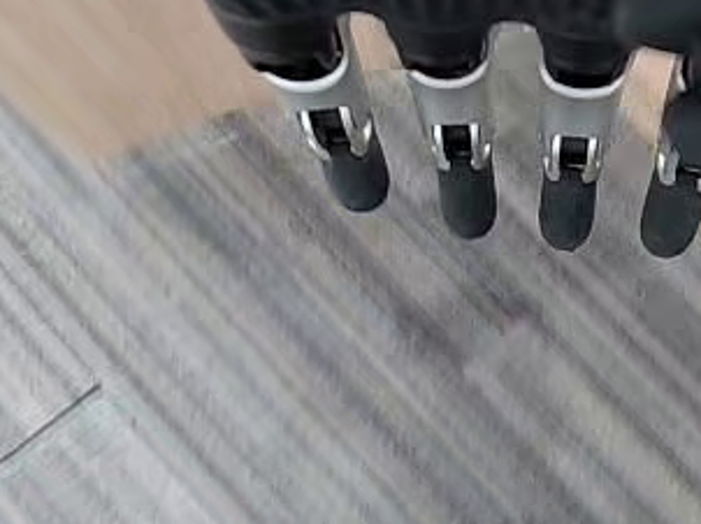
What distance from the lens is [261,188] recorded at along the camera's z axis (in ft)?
2.35

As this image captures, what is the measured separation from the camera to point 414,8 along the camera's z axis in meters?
0.09

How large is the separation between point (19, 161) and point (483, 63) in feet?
2.27

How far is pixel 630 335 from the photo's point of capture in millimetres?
610

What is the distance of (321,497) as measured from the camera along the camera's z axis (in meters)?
0.61

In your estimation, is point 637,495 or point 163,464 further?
point 163,464

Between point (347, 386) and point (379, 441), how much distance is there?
0.187 feet

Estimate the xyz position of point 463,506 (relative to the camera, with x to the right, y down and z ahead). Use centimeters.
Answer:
(9.0, 20.3, 58.3)

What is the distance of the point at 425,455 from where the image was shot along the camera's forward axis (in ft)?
1.98

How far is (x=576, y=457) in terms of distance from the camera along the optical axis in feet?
1.90

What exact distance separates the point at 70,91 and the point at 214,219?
0.14 metres

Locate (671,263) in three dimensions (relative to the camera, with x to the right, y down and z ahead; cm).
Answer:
(28.6, -0.4, 62.6)

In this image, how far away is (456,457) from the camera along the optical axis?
599 mm

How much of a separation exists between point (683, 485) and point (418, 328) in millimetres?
269

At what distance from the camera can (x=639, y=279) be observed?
626 millimetres

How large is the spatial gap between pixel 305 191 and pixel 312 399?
0.19 m

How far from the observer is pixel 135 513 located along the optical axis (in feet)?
2.07

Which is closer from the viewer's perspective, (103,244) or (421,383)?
(421,383)

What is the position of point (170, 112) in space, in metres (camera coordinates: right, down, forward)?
(-0.142, -0.118, 0.690)

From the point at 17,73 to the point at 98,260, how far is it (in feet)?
0.57
